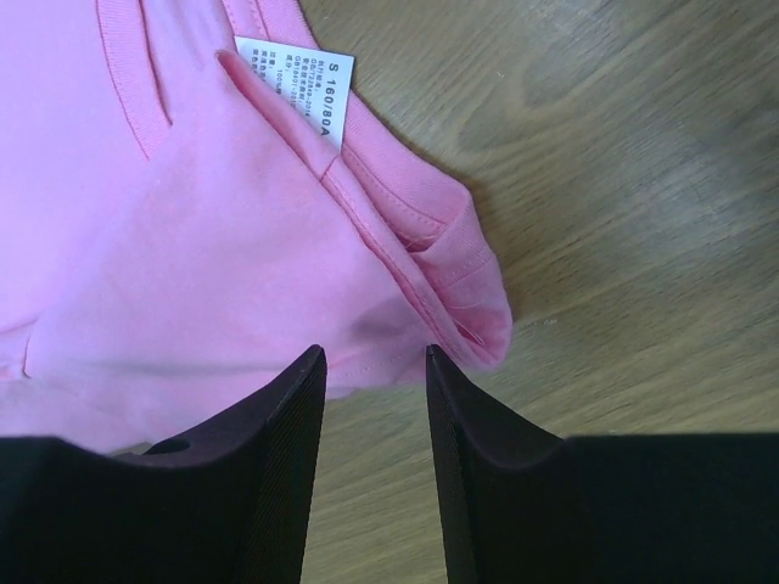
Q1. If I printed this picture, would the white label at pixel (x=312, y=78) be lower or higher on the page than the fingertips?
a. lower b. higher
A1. b. higher

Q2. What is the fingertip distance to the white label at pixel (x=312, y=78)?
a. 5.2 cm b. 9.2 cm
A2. b. 9.2 cm

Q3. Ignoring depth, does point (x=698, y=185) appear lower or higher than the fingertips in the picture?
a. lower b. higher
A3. b. higher

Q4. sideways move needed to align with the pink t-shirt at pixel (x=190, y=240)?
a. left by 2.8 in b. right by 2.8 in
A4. a. left by 2.8 in

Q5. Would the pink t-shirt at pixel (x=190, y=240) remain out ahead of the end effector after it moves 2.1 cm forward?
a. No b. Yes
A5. b. Yes

